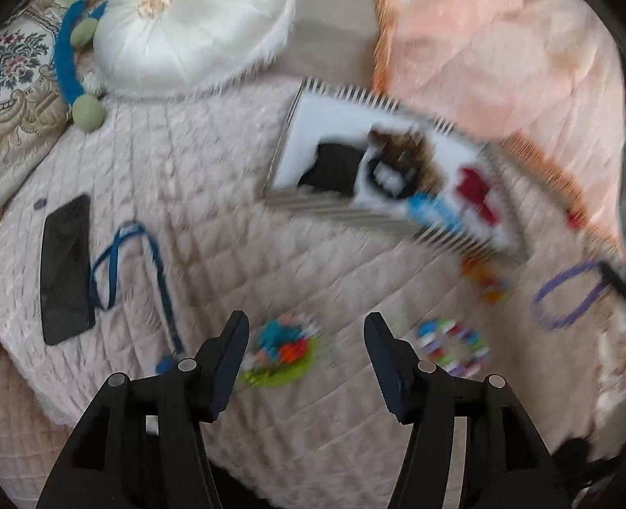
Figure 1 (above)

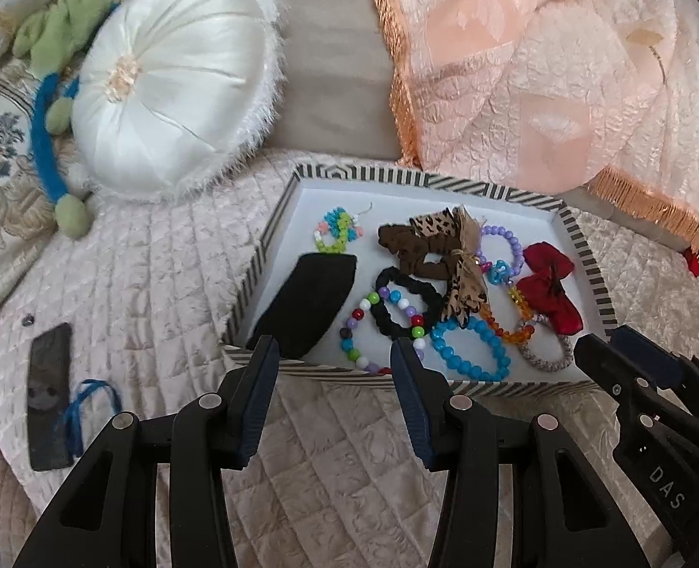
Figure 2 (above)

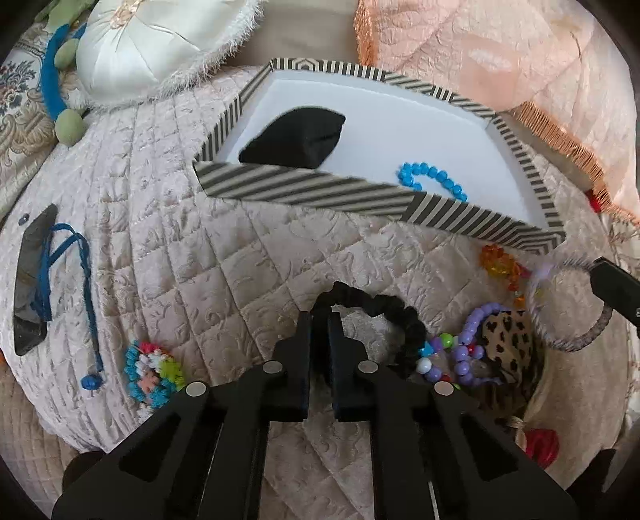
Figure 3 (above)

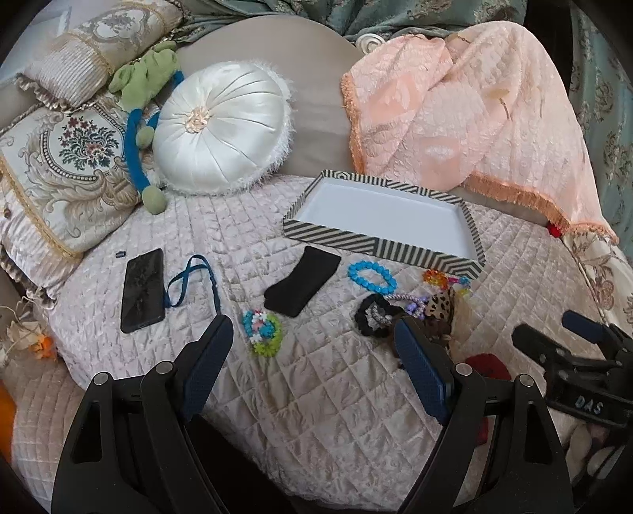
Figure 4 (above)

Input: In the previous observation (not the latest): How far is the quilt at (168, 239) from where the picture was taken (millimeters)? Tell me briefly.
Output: Maybe 151 millimeters.
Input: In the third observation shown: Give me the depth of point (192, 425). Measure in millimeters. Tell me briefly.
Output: Roughly 50 millimeters.
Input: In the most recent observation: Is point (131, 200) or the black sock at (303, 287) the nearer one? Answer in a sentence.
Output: The black sock at (303, 287) is closer to the camera.
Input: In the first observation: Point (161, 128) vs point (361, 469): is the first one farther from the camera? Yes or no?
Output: yes
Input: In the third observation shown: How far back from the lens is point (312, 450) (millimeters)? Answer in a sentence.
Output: Point (312, 450) sits about 99 millimeters away.
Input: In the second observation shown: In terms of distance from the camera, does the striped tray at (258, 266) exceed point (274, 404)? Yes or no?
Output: yes
